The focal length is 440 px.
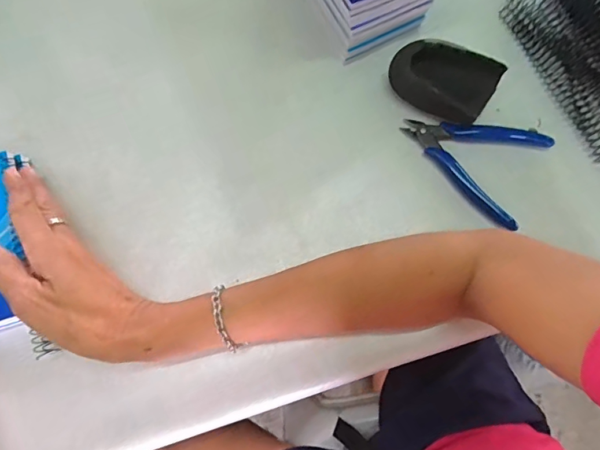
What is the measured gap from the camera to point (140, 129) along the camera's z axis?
390 millimetres

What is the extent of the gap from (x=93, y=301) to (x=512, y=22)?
0.413m

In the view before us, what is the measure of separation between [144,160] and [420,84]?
9.45 inches

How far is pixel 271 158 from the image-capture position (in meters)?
0.376

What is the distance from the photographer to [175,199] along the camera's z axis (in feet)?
1.228

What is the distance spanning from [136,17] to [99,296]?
0.270 meters

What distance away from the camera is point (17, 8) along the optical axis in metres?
0.430

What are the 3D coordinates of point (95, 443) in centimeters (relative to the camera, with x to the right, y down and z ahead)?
(-14.6, 15.6, 32.9)

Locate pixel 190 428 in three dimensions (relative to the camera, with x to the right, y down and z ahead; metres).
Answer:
(-0.079, 0.148, 0.328)

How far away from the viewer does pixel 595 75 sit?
370 millimetres

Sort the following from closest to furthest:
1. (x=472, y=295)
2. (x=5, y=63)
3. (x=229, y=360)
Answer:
(x=472, y=295), (x=229, y=360), (x=5, y=63)

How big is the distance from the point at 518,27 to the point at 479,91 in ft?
0.285

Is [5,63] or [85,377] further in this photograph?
[5,63]

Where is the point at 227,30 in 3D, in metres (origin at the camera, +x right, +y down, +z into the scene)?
(-0.065, -0.178, 0.410)

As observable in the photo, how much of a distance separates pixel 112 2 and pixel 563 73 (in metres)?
0.419

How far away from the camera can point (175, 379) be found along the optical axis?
33.4cm

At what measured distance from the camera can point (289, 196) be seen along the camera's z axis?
0.371 metres

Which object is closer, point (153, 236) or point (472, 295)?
point (472, 295)

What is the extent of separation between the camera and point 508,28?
39.6 cm

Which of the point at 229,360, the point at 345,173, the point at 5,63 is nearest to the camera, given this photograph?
the point at 229,360

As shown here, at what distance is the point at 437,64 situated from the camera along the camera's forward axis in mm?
361

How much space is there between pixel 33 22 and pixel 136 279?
0.266m

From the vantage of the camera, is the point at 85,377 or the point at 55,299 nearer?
the point at 55,299
